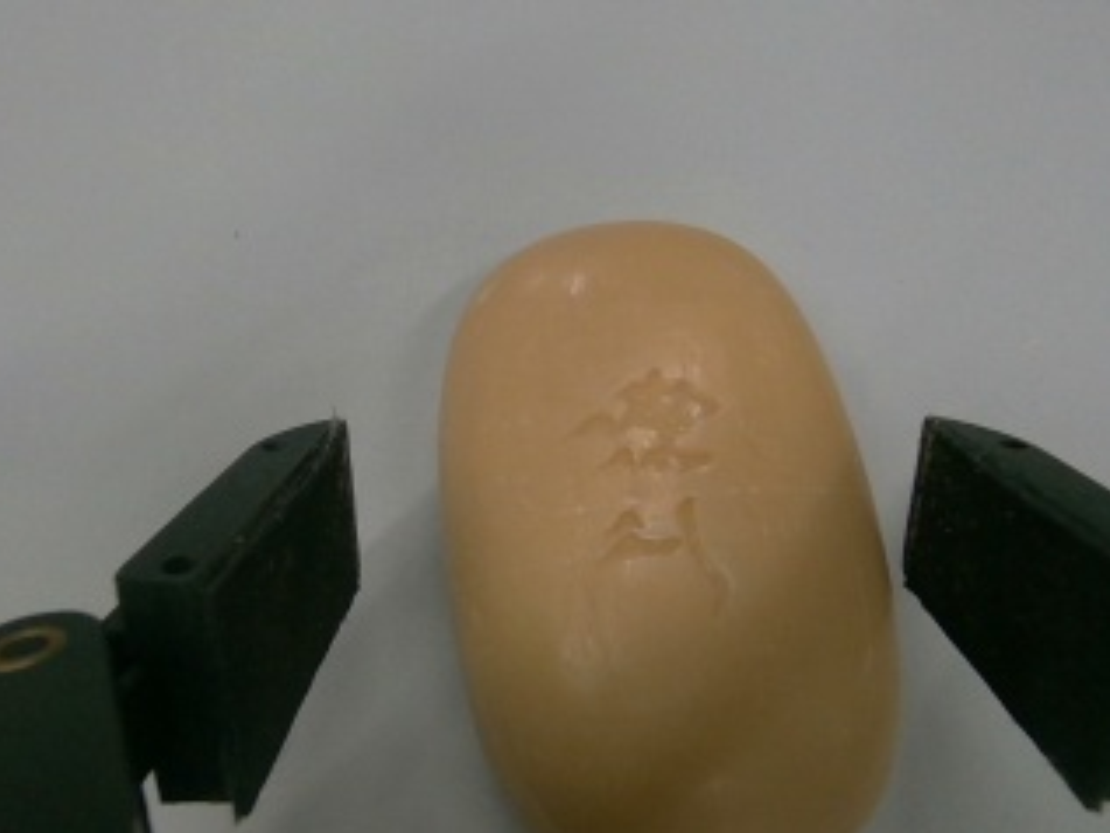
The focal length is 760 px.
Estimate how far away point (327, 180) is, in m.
0.14
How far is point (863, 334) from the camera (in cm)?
12.9
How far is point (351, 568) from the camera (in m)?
0.10
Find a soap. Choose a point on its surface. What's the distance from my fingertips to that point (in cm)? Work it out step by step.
Where the fingertips would meet: pixel (618, 470), depth ≈ 11.4 cm
Soap: pixel (667, 540), depth ≈ 9.2 cm
Ahead = object depth - fingertip depth = 9.2 - 11.4 = -2.2 cm
Right of the fingertips ≈ 0.4 cm
Down from the fingertips ≈ 0.7 cm
Straight-line distance = √(ahead² + right² + down²) = √((-2.2)² + 0.4² + 0.7²) = 2.3 cm
